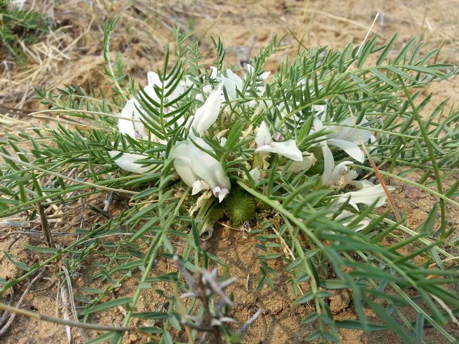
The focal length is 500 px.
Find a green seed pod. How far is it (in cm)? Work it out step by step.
Location: (239, 206)
Edges: (233, 188), (244, 221)
Size in pixels = √((244 − 233)² + (221 − 188)²) = 35 px
Actual size ≈ 1.4 cm
Distance from the camera = focal length × actual size / size in pixels = 500 × 1.4 / 35 = 20.0 cm
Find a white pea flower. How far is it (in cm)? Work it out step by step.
Location: (200, 169)
Edges: (177, 145), (226, 195)
Size in pixels = √((226 − 177)² + (195 − 145)²) = 70 px
Actual size ≈ 2.6 cm
Distance from the camera = focal length × actual size / size in pixels = 500 × 2.6 / 70 = 18.6 cm
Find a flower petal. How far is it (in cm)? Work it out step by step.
Location: (366, 196)
Edges: (338, 200), (394, 189)
Size in pixels = √((394 − 338)² + (200 − 189)²) = 57 px
Actual size ≈ 2.1 cm
Distance from the camera = focal length × actual size / size in pixels = 500 × 2.1 / 57 = 18.4 cm
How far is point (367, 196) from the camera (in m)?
0.18
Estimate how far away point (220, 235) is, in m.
0.21
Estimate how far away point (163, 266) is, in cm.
19.4
